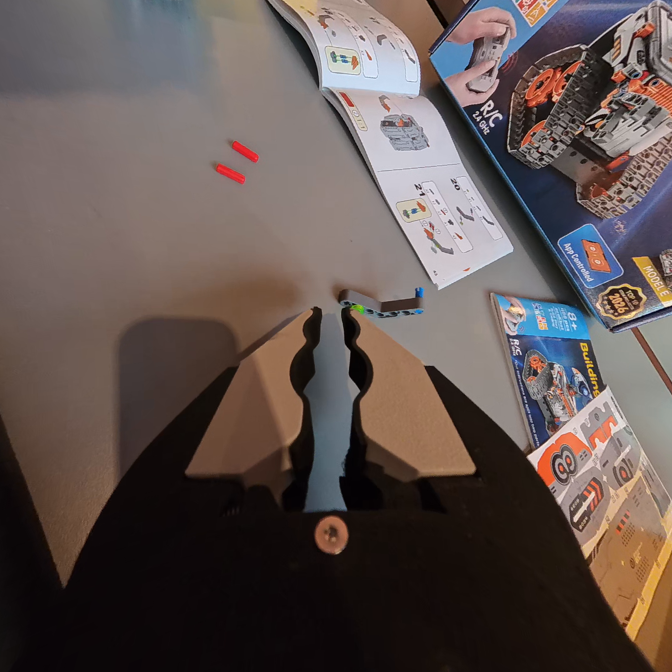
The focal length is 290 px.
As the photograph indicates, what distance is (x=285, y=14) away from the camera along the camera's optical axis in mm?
226

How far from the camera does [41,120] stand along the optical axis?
137mm

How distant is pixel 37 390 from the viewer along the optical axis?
108 millimetres

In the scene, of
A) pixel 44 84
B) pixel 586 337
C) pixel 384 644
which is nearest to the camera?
pixel 384 644

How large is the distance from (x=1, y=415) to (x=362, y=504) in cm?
14.9

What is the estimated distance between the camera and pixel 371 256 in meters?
0.199

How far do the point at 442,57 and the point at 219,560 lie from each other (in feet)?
1.315

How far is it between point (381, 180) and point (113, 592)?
25.1 centimetres

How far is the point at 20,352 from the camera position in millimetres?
109

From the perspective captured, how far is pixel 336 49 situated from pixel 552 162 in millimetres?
206

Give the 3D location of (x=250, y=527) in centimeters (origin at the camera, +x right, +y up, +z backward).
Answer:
(-1.5, -3.4, -5.1)

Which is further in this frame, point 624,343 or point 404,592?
point 624,343

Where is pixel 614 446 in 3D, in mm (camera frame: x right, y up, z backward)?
(237, -93, -245)

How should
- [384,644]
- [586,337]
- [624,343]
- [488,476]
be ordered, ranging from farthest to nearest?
[624,343] > [586,337] > [488,476] > [384,644]

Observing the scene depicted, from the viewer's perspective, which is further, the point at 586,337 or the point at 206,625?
the point at 586,337

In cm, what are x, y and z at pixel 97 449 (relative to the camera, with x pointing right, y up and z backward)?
(-9.1, -4.3, -11.0)

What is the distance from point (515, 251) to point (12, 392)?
14.04 inches

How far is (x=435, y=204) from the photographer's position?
9.65 inches

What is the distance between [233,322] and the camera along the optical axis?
146 mm

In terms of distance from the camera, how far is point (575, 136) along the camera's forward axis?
239mm

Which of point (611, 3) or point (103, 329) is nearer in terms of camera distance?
point (103, 329)

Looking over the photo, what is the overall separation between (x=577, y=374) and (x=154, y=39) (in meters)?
0.402

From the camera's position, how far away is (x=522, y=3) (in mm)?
237
